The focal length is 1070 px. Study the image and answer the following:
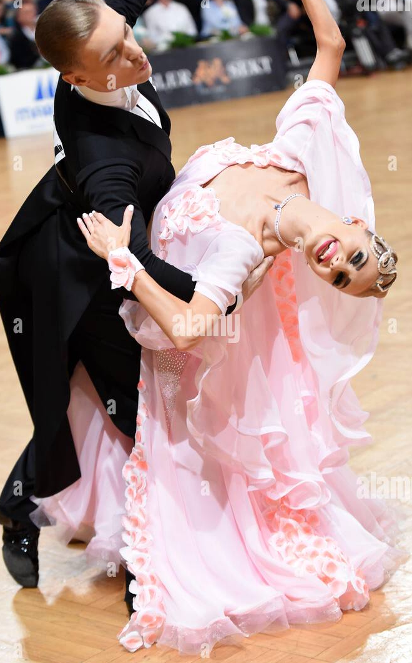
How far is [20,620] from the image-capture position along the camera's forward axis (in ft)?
10.2

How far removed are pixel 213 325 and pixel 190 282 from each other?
12 centimetres

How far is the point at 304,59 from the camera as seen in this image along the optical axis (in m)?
15.0

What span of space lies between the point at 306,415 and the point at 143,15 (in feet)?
40.5

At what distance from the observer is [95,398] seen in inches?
127

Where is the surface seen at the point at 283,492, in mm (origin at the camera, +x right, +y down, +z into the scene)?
(216, 449, 2981)

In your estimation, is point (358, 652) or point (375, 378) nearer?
point (358, 652)

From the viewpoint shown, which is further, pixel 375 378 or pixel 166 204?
pixel 375 378

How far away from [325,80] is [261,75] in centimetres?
1191

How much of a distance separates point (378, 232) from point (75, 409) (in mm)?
3787

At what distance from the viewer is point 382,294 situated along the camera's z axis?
2.72 m

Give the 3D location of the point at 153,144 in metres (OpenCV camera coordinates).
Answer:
(-0.14, -0.50, 2.85)

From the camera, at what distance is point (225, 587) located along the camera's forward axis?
2922 millimetres

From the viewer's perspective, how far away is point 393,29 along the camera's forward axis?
15.9 meters

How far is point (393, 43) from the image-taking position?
1569 cm

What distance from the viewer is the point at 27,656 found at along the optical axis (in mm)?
2907

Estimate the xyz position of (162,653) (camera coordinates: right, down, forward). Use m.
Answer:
(-0.12, 0.86, 2.85)

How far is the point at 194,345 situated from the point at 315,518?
0.72m

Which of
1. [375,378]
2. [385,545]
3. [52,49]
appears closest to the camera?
[52,49]

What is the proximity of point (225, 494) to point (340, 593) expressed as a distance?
1.39ft

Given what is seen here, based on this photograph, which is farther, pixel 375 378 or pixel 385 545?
pixel 375 378

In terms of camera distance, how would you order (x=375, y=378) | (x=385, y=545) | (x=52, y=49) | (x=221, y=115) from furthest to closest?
(x=221, y=115) > (x=375, y=378) > (x=385, y=545) > (x=52, y=49)

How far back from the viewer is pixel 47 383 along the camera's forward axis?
310 cm
